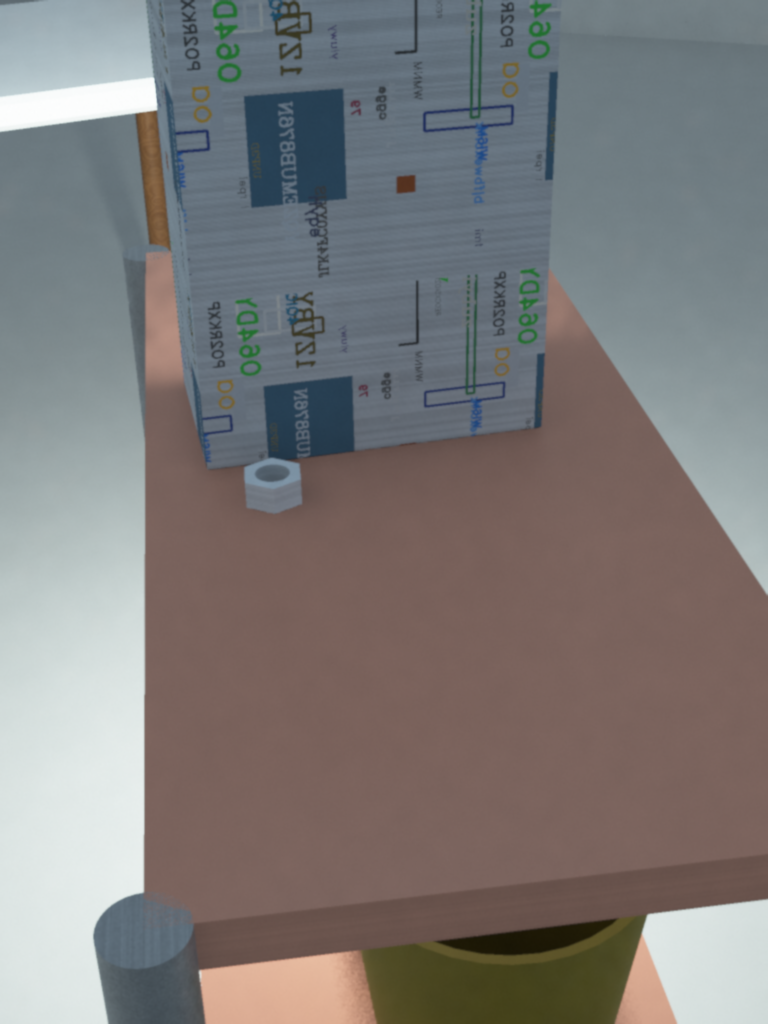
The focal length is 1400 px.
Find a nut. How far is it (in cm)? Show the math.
Position in the image: (273, 485)
Endpoints: (245, 487), (300, 484)
Apparent size = sqrt((300 - 245)^2 + (487 - 484)^2) = 55 px
Physical size: about 1.6 cm
Distance from the camera = focal length * physical size / apparent size = 1400 * 1.6 / 55 = 40.7 cm
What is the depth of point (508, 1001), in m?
0.371
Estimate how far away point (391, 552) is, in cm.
38.4
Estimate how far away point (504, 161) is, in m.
0.396
